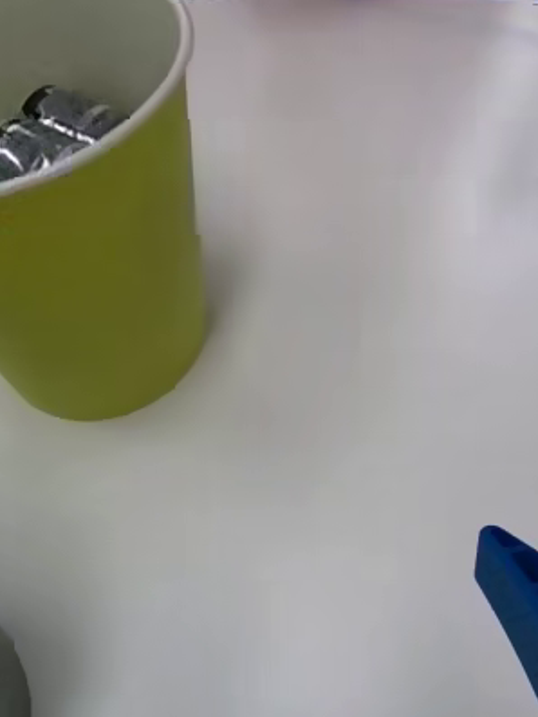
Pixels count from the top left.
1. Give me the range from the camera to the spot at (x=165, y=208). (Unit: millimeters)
370
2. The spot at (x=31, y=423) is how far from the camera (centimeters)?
48.4
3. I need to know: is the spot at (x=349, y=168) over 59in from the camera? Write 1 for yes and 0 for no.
0
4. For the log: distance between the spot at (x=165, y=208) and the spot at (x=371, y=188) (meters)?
0.266
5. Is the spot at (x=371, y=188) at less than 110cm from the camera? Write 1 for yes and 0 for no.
1
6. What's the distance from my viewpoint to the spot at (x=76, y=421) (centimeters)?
48.3
